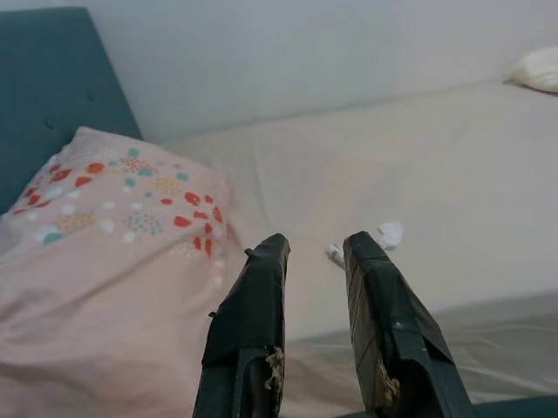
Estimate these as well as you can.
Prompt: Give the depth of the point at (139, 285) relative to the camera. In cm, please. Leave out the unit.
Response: 45.0

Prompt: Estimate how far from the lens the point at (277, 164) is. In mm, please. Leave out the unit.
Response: 911

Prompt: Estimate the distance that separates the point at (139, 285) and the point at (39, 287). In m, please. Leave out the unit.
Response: 0.107

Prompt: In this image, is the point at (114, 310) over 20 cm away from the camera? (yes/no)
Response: Yes

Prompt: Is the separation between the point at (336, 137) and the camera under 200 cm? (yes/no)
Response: Yes

